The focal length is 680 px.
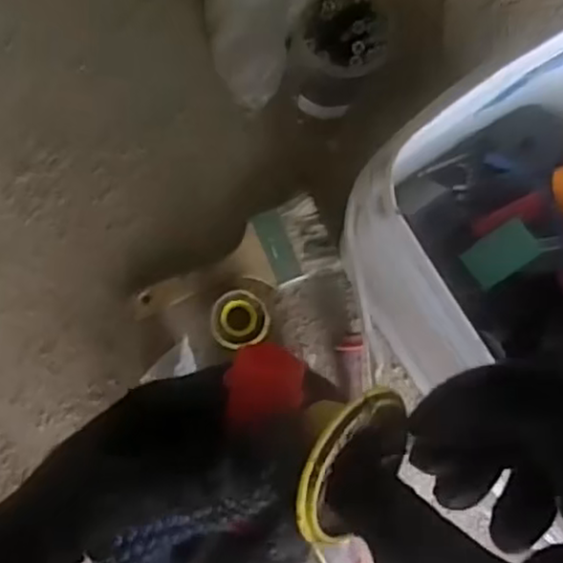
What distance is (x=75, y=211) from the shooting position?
2.072ft

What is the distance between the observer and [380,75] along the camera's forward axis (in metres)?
0.656

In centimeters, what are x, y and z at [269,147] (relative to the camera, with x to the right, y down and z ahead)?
(-1.2, -12.7, 64.6)

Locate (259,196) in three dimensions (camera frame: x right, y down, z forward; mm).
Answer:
(-21, -80, 641)

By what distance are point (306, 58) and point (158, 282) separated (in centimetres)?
23.7

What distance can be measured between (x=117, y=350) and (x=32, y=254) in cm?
11.9

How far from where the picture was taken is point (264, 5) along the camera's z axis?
51.5 cm

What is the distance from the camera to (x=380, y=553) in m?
0.220

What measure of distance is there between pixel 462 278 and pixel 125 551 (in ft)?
1.525

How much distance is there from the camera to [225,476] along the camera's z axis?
0.211 m

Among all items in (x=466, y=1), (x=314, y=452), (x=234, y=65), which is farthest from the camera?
(x=466, y=1)

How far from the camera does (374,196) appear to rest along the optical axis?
414 millimetres

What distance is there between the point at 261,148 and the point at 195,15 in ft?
0.463

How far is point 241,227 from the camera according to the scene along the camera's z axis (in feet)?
2.086

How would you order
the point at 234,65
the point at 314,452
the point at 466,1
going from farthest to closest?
the point at 466,1 > the point at 234,65 > the point at 314,452

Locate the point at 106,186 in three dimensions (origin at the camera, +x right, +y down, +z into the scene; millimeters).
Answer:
(-167, -90, 638)

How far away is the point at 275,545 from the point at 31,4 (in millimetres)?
586

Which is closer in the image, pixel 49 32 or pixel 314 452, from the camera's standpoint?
pixel 314 452

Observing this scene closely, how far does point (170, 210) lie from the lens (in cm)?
63.8

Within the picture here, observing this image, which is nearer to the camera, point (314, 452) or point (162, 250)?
point (314, 452)

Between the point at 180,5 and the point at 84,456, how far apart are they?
1.710ft

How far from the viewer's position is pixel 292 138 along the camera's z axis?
0.648 meters
